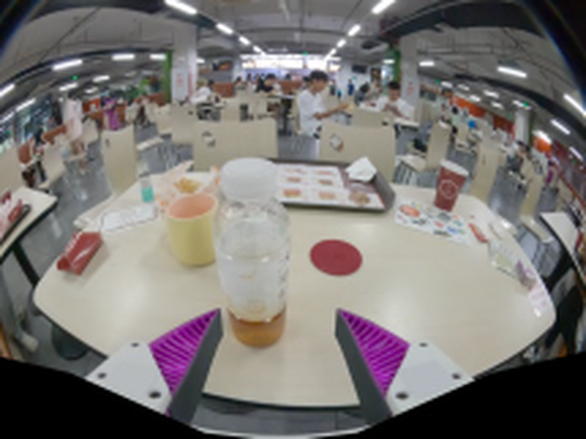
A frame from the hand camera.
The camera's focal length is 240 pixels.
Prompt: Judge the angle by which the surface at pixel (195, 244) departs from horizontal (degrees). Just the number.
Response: 84

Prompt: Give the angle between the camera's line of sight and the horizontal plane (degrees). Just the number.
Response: 33

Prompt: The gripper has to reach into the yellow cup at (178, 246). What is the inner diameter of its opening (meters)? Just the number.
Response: 0.08

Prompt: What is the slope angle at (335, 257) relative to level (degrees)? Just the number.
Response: 1

